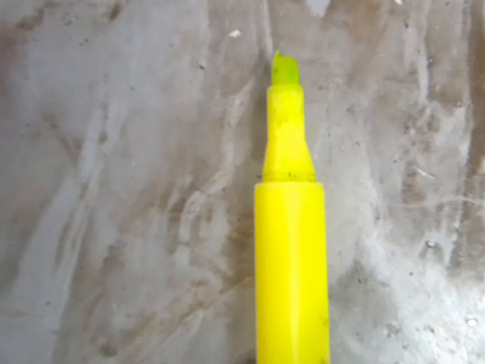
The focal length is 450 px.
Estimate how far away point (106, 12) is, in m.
0.10
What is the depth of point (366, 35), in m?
0.11
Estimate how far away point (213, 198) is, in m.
0.10
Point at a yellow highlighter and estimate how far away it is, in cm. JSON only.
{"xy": [292, 298], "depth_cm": 8.7}
